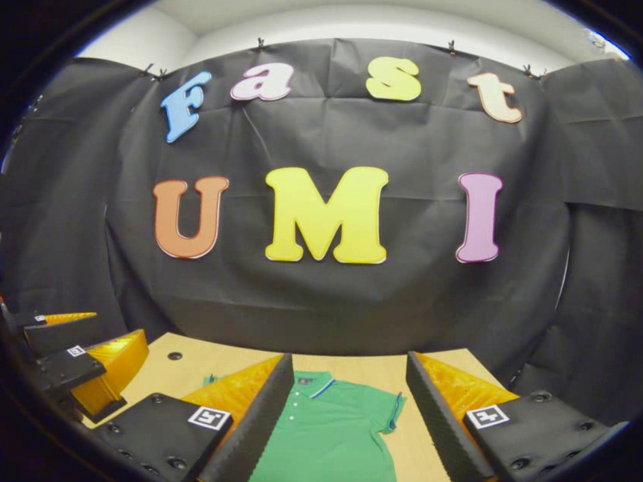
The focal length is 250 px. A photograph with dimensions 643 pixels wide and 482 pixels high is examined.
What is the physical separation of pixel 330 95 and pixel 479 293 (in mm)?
888

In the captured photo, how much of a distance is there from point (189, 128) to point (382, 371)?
43.24 inches

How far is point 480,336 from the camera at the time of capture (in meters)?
0.68

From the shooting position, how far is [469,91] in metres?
0.62

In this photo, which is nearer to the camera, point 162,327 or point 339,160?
point 339,160

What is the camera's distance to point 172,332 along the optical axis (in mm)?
767

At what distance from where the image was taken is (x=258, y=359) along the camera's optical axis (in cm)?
67.9

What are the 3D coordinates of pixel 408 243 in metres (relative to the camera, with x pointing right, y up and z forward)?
(0.251, -0.008, 0.681)

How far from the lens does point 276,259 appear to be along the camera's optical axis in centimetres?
71.9

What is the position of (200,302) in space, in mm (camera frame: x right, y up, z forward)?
(-410, -226, 733)

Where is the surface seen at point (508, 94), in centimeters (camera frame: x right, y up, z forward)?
(70.6, 68.2, 58.1)

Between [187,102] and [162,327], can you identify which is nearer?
[187,102]

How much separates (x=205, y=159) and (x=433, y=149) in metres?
0.72

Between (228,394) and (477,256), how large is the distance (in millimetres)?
777

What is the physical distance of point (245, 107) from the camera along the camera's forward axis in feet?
2.26

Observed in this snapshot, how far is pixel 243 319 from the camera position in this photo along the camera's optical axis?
2.419 ft

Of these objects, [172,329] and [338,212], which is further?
[172,329]

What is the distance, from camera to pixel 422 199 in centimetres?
66.9

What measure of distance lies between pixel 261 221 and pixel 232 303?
0.31m

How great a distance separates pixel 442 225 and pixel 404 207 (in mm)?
132

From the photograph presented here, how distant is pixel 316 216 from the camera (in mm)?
700
